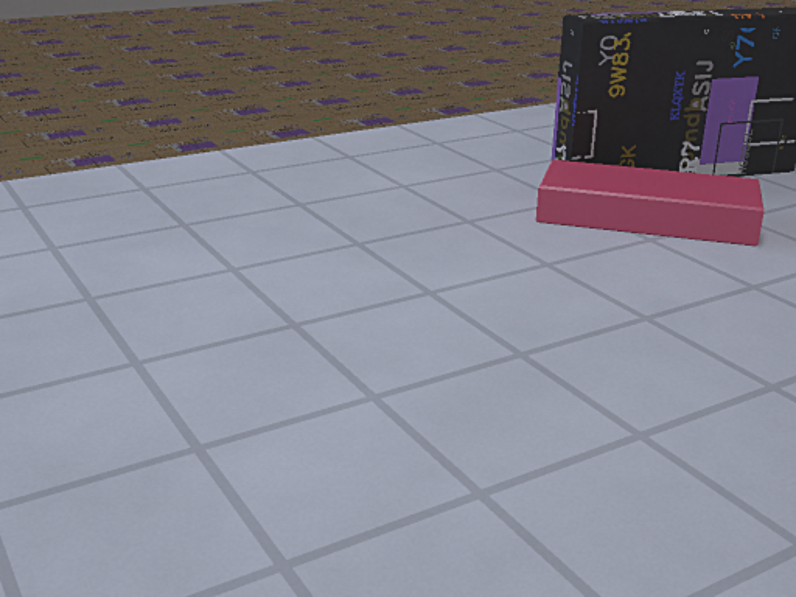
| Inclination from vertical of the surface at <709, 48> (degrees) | 0 |
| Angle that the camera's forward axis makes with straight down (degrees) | 65 |
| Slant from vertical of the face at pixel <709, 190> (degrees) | 90 |
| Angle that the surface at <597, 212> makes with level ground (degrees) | 90 |
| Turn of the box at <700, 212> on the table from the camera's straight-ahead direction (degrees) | 75 |
